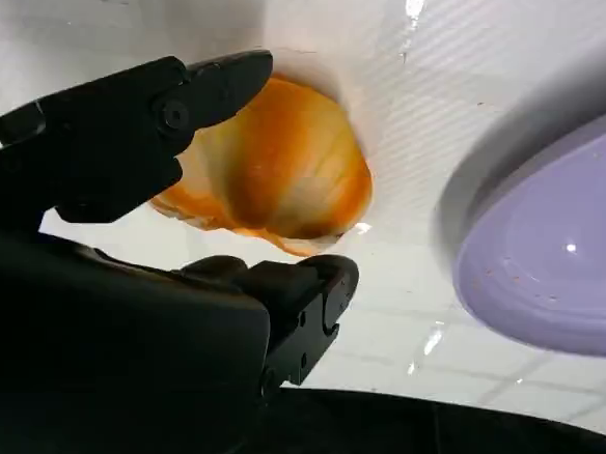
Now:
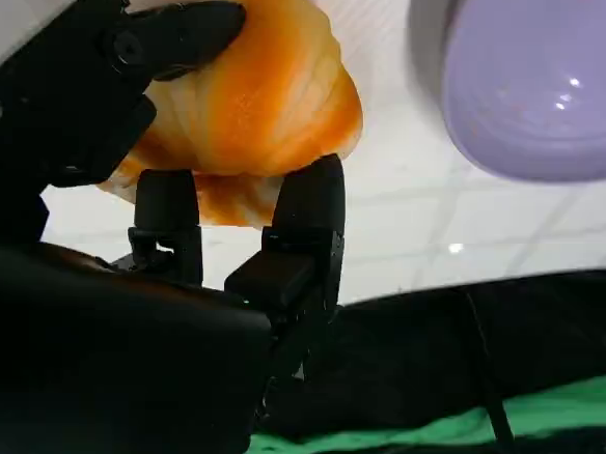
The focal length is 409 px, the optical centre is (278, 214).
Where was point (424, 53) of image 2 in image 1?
[450, 215]
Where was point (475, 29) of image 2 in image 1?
[494, 215]
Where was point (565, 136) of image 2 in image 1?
[550, 307]
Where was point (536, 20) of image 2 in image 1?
[544, 218]
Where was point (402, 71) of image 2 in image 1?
[428, 222]
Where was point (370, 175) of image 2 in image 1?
[378, 289]
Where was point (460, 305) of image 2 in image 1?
[425, 417]
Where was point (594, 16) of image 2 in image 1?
[588, 227]
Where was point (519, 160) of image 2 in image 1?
[508, 317]
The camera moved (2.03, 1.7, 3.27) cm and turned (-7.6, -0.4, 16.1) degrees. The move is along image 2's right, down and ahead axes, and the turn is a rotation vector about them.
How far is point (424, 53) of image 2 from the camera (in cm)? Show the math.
In image 1: (450, 215)
Lens distortion: small
With the camera's turn undone = (450, 215) rotated by (7.6, 0.4, -16.1) degrees = (442, 112)
Shift in y = 112 - 53 = 59 px
Pixels from centre = 112 - 214 = -102 px
Depth = (focal length × move down - pixels from centre × move ahead) / shift = (409 × 1.7 - (-102) × 3.27) / 59 = (695.3 - (-333.54)) / 59 = 1028.84 / 59 = 17.4 cm
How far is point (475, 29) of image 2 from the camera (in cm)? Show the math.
In image 1: (494, 215)
Lens distortion: small
With the camera's turn undone = (494, 215) rotated by (7.6, 0.4, -16.1) degrees = (486, 99)
Shift in y = 99 - 29 = 70 px
Pixels from centre = 99 - 214 = -115 px
Depth = (focal length × move down - pixels from centre × move ahead) / shift = (409 × 1.7 - (-115) × 3.27) / 70 = (695.3 - (-376.05)) / 70 = 1071.35 / 70 = 15.3 cm
